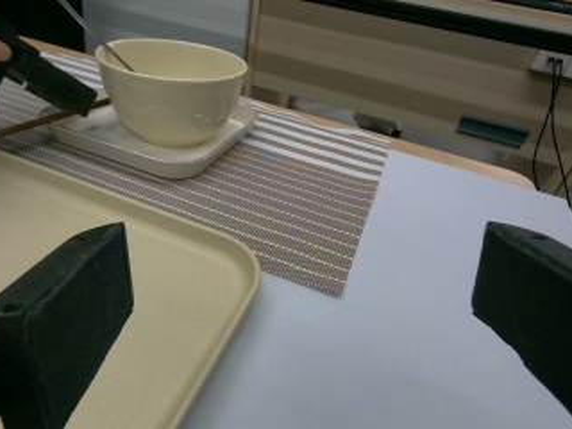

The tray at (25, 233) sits 21.0 centimetres from the camera.
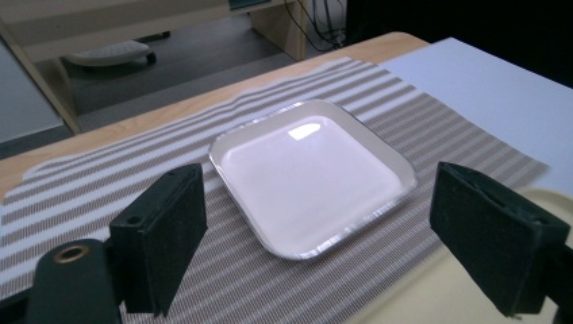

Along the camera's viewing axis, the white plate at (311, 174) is 27.4 centimetres out.
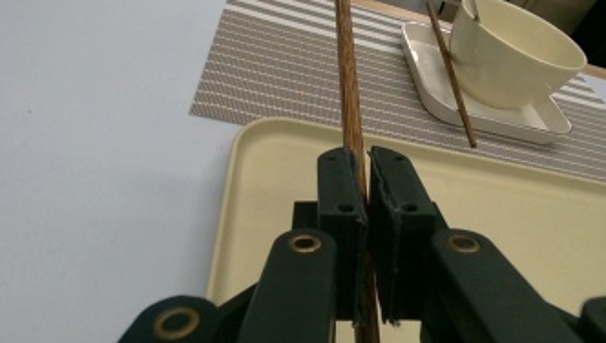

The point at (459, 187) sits 26.9 centimetres from the camera.
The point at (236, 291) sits 17.9 centimetres from the camera.
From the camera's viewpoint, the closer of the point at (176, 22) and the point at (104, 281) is the point at (104, 281).
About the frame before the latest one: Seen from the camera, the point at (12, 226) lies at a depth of 24.1 centimetres.
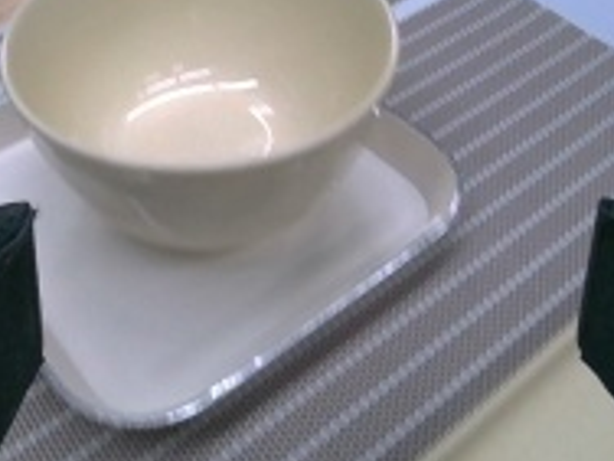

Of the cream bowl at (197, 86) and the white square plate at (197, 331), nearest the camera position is the white square plate.
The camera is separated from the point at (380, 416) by 20.9 centimetres.
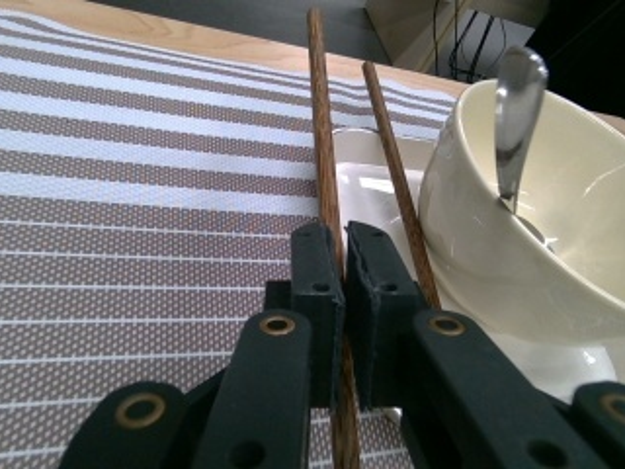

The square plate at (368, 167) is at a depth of 23.1 centimetres.
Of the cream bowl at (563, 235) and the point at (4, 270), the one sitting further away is the cream bowl at (563, 235).
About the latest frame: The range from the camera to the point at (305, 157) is 22.0 centimetres.
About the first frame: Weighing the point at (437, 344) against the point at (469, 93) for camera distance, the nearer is the point at (437, 344).
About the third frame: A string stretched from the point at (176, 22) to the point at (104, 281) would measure 22.5 centimetres.
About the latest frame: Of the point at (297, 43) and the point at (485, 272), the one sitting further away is the point at (297, 43).
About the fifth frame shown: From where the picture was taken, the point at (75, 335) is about 13.3 centimetres away.
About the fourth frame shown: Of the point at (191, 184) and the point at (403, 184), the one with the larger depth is the point at (403, 184).
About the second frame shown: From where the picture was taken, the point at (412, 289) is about 19.9 centimetres away.
